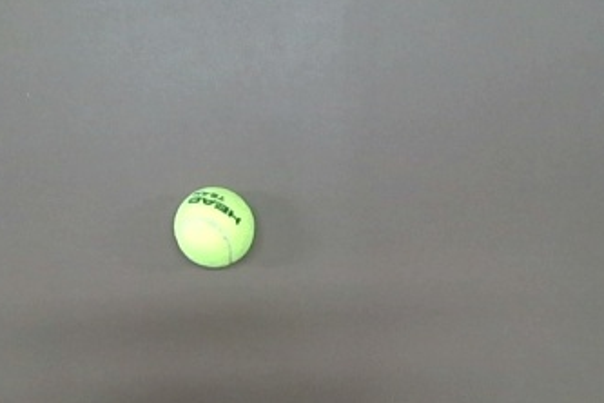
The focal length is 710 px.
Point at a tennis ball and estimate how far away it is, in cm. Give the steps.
Location: (213, 224)
Opposite edges: (213, 187), (213, 267)
Apparent size = 267 - 187 = 80 px
Real size ≈ 6.5 cm
Distance = focal length · real size / apparent size = 710 · 6.5 / 80 = 57.7 cm
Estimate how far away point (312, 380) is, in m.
0.640
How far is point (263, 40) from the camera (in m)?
0.588
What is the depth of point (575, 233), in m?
0.615
